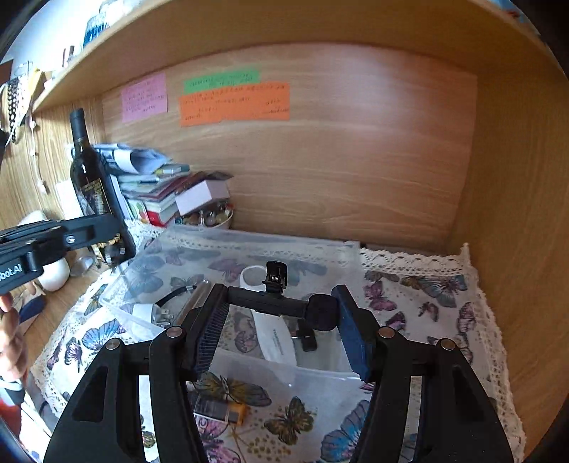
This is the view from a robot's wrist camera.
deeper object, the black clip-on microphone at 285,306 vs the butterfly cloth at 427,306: The butterfly cloth.
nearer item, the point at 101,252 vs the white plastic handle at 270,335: The white plastic handle at 270,335.
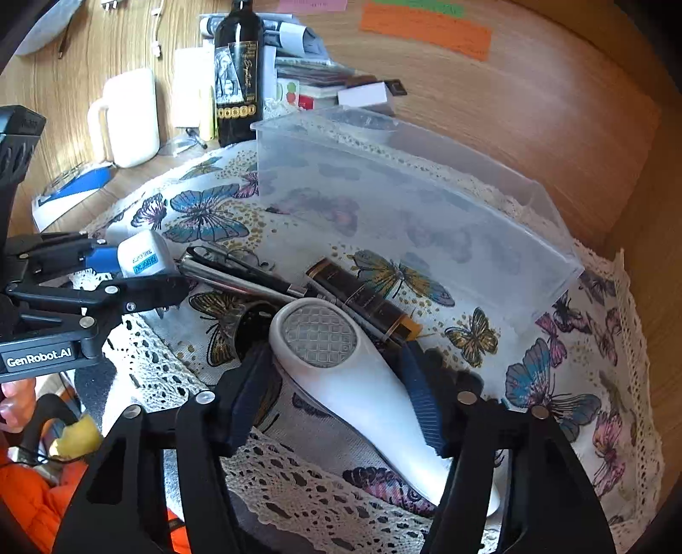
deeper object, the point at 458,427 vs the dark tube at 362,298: The dark tube at 362,298.
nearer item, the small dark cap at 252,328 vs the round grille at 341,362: The round grille.
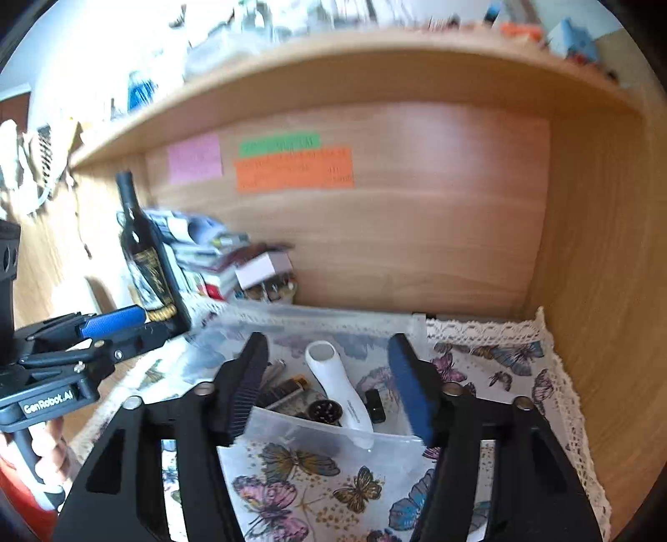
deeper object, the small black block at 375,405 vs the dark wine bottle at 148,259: The dark wine bottle.
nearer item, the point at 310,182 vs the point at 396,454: The point at 396,454.
